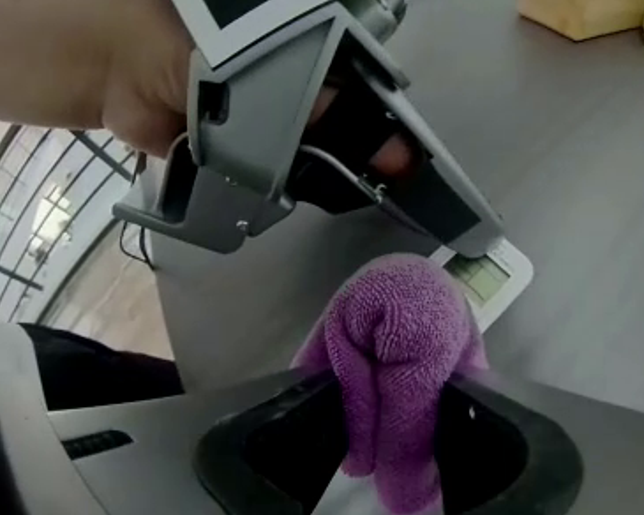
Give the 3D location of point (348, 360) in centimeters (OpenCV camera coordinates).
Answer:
(0.6, 2.7, 6.8)

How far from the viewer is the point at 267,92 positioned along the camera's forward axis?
0.237ft

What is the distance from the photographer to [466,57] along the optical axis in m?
0.219

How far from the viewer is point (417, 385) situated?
0.210 feet

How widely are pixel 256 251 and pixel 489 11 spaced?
46.2cm

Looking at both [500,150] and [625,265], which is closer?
[625,265]

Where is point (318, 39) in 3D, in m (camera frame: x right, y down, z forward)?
(-0.004, -0.060, 0.061)

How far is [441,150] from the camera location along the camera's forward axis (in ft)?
0.294

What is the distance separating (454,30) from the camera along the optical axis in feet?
0.812

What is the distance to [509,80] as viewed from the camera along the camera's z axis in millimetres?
186

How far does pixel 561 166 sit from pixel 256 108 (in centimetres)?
20.9

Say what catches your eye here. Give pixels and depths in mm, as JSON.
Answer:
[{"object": "bunched purple cloth", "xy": [392, 350], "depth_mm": 62}]

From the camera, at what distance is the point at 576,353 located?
10.3 centimetres

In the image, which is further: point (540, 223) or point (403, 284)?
point (540, 223)

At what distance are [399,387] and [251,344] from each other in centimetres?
14.2

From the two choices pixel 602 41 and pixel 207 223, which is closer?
pixel 207 223

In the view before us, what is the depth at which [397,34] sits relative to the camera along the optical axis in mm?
285

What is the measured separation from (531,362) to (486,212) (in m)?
0.091
